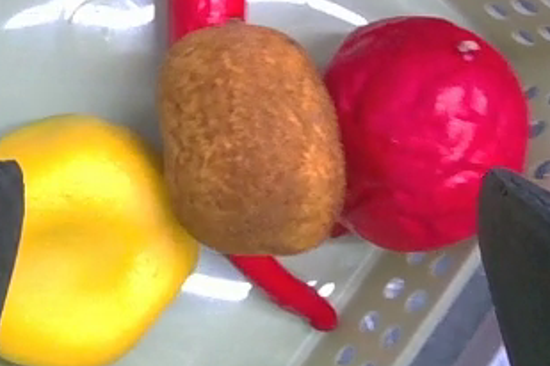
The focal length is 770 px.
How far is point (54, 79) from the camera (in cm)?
25.9
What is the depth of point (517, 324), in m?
0.127
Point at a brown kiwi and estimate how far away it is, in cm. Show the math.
Position in the image: (253, 162)
Opposite edges: (239, 23), (263, 253)
Span in the image = sqrt((263 - 239)**2 + (253 - 23)**2) = 231 px
Real span ~ 6.2 cm
Distance from the camera = focal length * real span / span in the image = 770 * 6.2 / 231 = 20.7 cm
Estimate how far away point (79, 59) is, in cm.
26.1
